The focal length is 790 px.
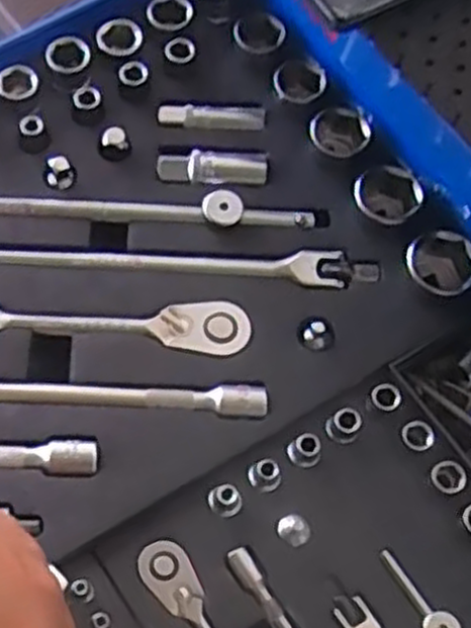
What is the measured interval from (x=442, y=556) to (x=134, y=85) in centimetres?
32.8

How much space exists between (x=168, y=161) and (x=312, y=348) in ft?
0.47

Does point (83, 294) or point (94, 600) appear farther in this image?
point (83, 294)

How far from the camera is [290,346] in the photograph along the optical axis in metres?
0.45

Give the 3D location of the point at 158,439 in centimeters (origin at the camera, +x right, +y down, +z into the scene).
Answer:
(-4.1, 6.6, 41.1)

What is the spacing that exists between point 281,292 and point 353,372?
0.06 m

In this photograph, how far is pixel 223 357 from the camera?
1.441 feet

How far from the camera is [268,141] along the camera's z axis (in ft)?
1.66

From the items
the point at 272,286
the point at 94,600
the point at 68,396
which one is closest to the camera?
the point at 94,600

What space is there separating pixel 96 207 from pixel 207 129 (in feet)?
0.29

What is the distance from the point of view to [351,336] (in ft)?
1.49

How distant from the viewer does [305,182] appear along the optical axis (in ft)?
1.62

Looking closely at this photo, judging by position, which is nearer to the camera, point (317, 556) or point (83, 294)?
point (317, 556)

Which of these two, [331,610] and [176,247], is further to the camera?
[176,247]

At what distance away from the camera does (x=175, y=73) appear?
0.52 m

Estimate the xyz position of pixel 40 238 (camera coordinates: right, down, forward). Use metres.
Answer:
(-0.113, -0.044, 0.461)

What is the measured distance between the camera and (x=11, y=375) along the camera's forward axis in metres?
0.42

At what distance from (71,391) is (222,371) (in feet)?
0.28

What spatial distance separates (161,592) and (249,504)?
6.5cm

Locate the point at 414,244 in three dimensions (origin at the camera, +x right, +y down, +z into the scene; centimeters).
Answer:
(10.0, -3.7, 47.5)

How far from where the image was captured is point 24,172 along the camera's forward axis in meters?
0.48

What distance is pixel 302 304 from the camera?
0.46m

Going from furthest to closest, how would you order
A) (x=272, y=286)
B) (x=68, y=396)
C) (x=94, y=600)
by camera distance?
1. (x=272, y=286)
2. (x=68, y=396)
3. (x=94, y=600)
